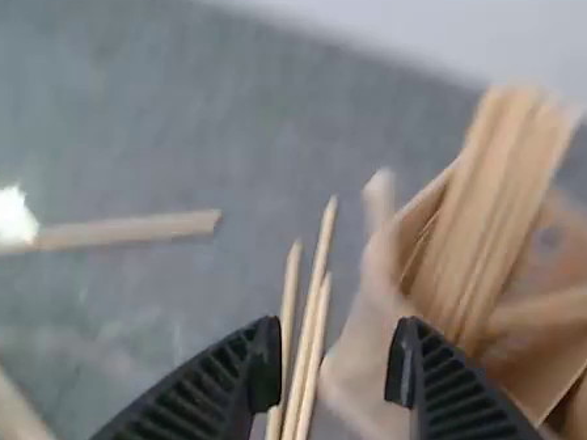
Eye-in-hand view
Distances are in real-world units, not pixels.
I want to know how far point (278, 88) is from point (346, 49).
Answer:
Approximately 6.4 cm
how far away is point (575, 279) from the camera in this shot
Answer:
Approximately 21.9 cm
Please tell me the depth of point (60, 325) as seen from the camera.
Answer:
Approximately 32.1 cm
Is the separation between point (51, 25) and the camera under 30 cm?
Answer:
No
